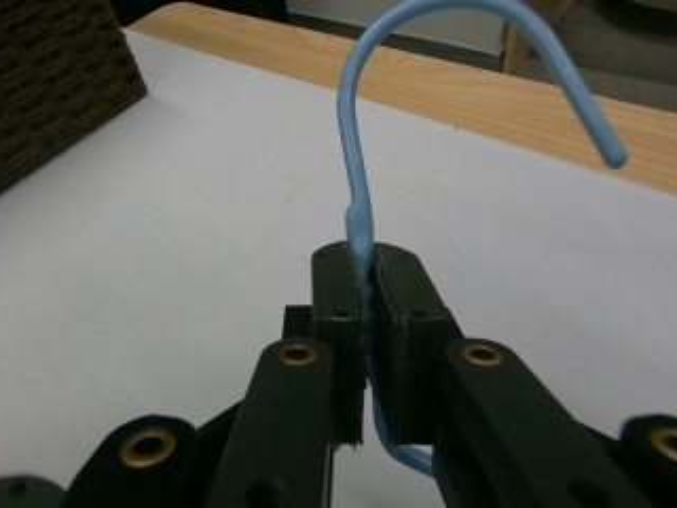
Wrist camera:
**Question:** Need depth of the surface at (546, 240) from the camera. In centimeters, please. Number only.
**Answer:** 20.8

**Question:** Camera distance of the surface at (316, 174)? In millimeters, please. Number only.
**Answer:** 256

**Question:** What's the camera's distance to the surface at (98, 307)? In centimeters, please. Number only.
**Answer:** 21.5

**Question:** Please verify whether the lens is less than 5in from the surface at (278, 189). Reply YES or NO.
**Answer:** NO

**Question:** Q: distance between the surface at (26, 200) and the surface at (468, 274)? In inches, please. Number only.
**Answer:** 10.4

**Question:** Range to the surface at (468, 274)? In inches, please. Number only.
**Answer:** 8.0

